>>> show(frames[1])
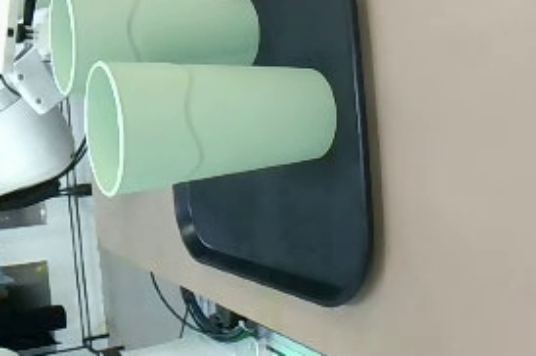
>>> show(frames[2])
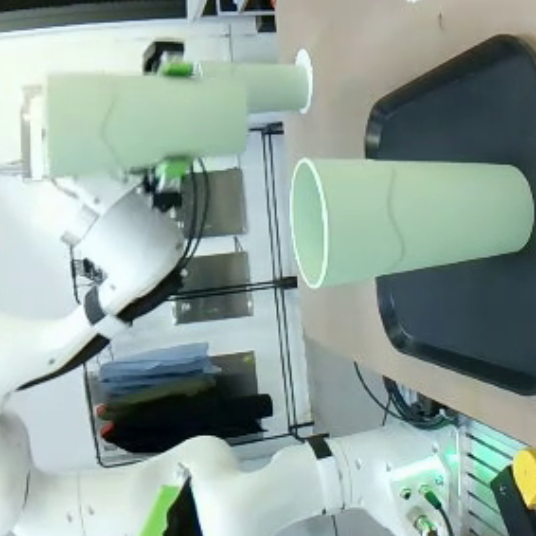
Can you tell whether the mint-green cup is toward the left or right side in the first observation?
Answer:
left
